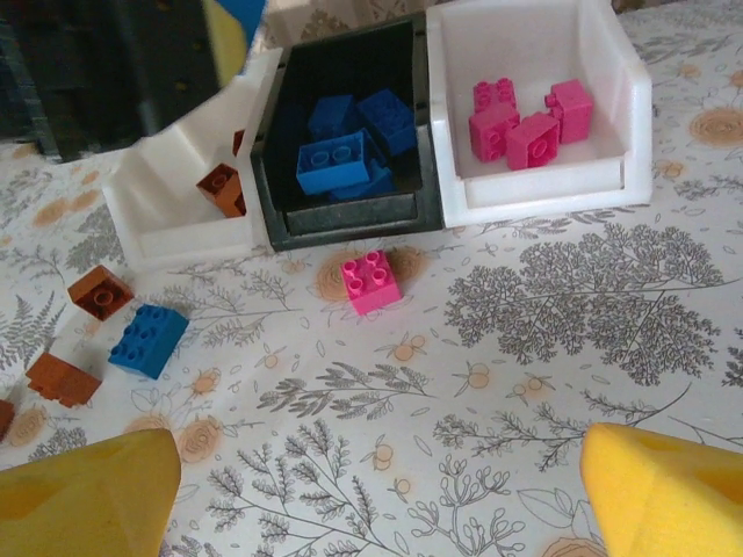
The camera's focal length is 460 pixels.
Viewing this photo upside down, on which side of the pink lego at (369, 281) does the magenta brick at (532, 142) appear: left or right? Left
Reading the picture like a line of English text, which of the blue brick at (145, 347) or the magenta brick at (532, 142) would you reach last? The magenta brick
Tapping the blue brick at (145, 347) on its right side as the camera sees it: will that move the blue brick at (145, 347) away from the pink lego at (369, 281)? Yes
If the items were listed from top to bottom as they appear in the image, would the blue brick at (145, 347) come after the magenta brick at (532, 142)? Yes
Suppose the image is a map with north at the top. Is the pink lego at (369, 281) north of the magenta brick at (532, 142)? No
